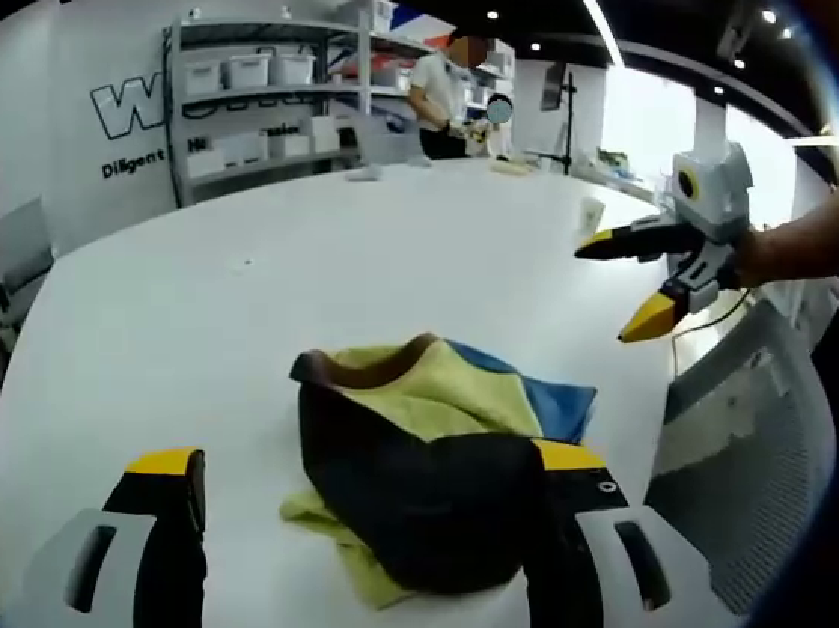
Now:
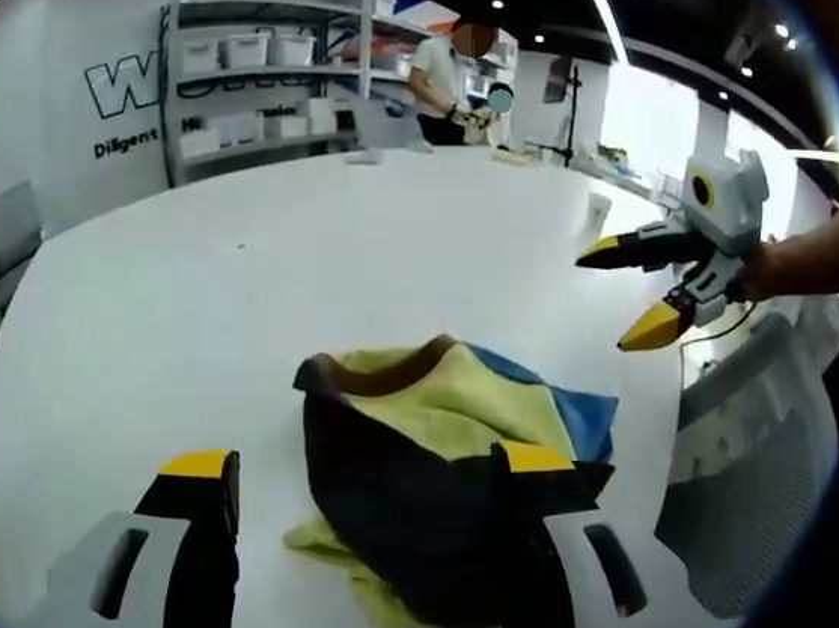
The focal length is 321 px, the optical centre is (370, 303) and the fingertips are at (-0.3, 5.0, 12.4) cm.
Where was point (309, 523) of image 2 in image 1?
[301, 496]
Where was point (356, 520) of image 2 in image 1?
[341, 489]
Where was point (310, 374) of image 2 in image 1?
[305, 367]
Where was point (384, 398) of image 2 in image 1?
[373, 390]
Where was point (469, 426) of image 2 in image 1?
[446, 412]
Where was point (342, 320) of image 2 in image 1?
[339, 323]
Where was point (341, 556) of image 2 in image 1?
[328, 524]
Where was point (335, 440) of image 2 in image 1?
[327, 424]
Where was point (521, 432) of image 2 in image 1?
[494, 416]
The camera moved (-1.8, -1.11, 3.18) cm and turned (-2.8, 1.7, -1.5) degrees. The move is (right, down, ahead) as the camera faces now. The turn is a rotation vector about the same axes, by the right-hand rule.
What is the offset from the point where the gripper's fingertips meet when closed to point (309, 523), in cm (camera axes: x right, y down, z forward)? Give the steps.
In image 1: (301, 496)
Lens distortion: too large to triangulate
Depth ≈ 15.2 cm
Right of the camera ≈ -3.5 cm
Down from the camera ≈ 12.8 cm
From the fingertips = (right, down, depth) - fingertips = (-3.5, 12.8, 15.2) - (-0.3, 5.0, 12.4) = (-3.2, 7.8, 2.8) cm
Between the fingers? no
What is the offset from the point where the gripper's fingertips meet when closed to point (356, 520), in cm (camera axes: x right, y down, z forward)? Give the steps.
In image 1: (341, 489)
Lens distortion: too large to triangulate
Depth ≈ 13.9 cm
Right of the camera ≈ -0.7 cm
Down from the camera ≈ 11.3 cm
From the fingertips = (right, down, depth) - fingertips = (-0.7, 11.3, 13.9) - (-0.3, 5.0, 12.4) = (-0.4, 6.3, 1.5) cm
Between the fingers? no
